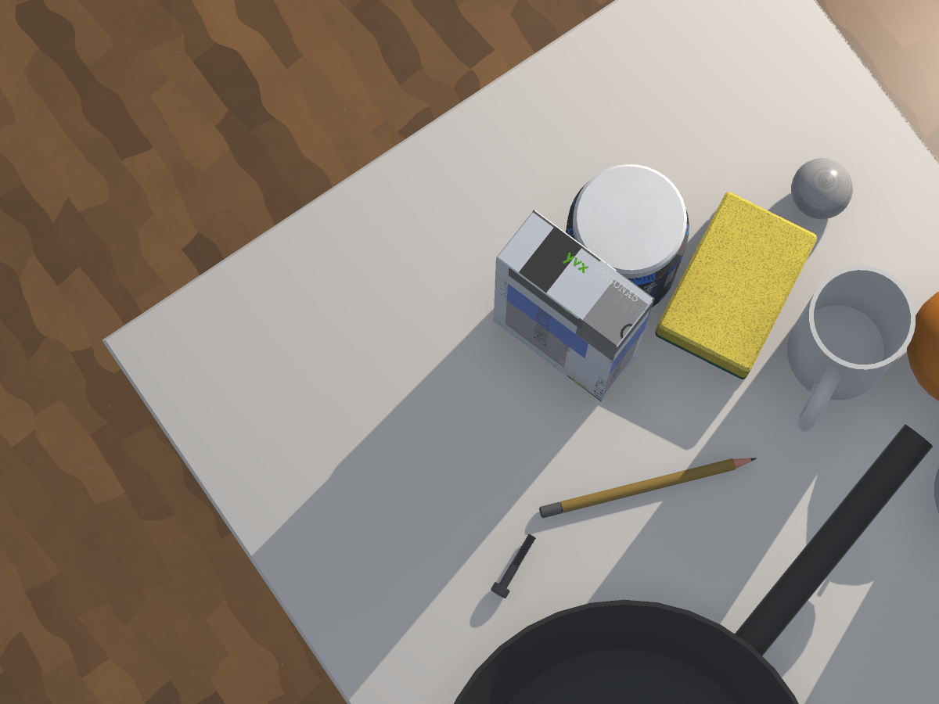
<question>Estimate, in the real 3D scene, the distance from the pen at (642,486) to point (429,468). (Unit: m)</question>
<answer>0.14 meters</answer>
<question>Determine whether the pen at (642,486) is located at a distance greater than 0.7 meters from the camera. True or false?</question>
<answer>true</answer>
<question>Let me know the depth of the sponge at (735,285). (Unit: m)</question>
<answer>1.55 meters</answer>
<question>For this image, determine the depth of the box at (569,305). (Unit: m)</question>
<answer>1.39 meters</answer>
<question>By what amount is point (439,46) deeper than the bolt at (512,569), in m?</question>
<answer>1.01 meters</answer>
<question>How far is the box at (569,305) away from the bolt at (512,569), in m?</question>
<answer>0.22 meters</answer>
